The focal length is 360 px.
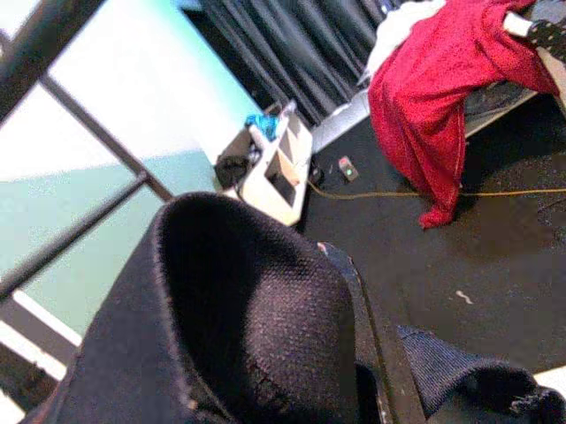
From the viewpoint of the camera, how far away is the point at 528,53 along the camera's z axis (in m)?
0.996

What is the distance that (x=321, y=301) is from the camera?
61 mm

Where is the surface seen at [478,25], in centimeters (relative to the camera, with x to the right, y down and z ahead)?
(60.4, -57.2, 110.4)

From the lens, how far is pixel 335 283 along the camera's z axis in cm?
6.4

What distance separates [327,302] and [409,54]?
1503mm

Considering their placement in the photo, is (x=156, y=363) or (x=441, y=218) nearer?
(x=156, y=363)

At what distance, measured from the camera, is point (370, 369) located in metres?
0.060

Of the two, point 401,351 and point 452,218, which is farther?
point 452,218

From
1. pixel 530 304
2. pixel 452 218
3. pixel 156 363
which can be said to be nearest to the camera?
pixel 156 363

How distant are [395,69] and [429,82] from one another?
0.273 metres

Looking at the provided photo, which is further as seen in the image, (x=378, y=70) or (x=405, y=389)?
(x=378, y=70)

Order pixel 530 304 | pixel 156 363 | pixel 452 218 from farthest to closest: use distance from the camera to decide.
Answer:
pixel 452 218, pixel 530 304, pixel 156 363

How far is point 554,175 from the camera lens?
44.45 inches

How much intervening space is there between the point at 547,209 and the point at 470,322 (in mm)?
423

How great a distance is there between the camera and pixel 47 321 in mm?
1038

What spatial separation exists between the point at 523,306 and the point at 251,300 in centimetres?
105.9

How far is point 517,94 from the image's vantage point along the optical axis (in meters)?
1.231

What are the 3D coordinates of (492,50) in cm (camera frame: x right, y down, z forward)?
(61.5, -46.8, 104.9)

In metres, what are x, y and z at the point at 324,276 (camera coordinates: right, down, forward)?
(0.007, 0.012, 0.063)

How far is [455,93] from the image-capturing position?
108.4 centimetres

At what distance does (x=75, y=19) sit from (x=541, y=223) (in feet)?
3.990

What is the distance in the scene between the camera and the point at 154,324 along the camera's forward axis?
0.196ft

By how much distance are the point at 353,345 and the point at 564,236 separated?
116.5cm
